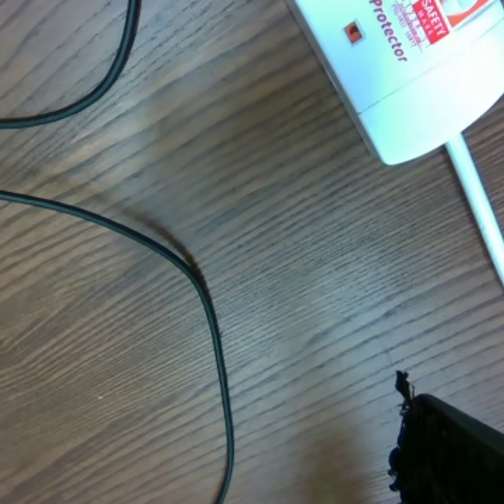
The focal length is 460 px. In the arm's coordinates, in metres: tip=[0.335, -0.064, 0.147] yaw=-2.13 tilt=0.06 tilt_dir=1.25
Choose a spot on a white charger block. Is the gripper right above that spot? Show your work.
White charger block: at (422, 58)
Going straight down, the gripper lands at: (205, 189)
Offset right in the image ≈ 0.085 m
Offset up in the image ≈ 0.065 m
Image right, in the arm's axes = (cos(yaw), sin(yaw)) = (cos(-2.13), sin(-2.13)) = (-0.531, -0.848)
Image up, in the arm's axes = (-sin(yaw), cos(yaw)) = (0.848, -0.531)
Move = offset right × image right + offset up × image up = 0.085 × (-0.531, -0.848) + 0.065 × (0.848, -0.531) = (0.010, -0.107) m
Target = tip + move = (0.335, -0.064) + (0.010, -0.107) = (0.345, -0.171) m
Distance to move = √(0.010² + (-0.107)²) = 0.107 m
Lined up (within 0.02 m)? 0.107 ≥ 0.02, so no
